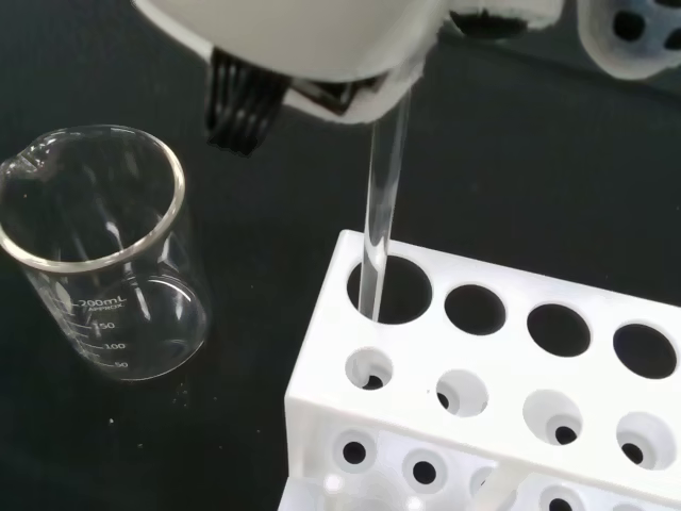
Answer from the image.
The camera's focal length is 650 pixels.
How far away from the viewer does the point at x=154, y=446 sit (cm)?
Roughly 28cm
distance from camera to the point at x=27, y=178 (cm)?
Roughly 25cm
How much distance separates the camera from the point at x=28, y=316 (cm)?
Roughly 32cm
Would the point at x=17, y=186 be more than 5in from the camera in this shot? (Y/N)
Y
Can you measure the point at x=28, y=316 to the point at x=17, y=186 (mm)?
Roughly 92mm
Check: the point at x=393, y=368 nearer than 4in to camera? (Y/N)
N
